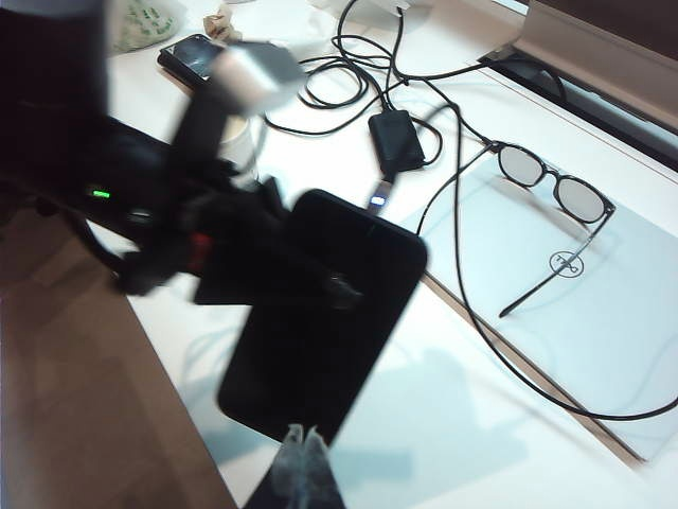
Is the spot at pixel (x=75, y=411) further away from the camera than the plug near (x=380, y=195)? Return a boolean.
true
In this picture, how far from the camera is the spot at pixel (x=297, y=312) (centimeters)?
about 28.6 centimeters
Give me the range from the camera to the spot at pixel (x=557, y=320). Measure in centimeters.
about 43.3 centimeters
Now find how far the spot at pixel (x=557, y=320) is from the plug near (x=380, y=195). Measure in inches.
about 8.9 inches
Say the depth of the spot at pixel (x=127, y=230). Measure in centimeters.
about 24.6 centimeters
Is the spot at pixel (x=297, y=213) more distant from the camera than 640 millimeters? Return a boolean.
false
